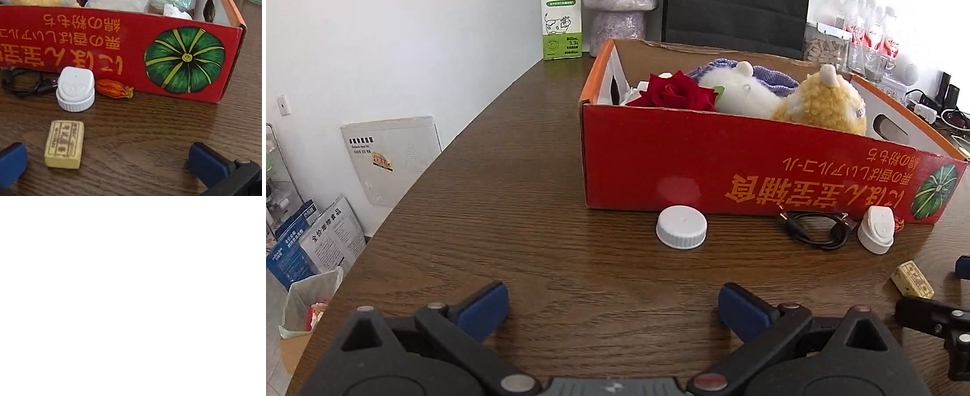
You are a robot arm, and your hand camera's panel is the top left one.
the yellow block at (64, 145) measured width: 0.9 inches.
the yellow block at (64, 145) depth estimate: 5.9 inches.
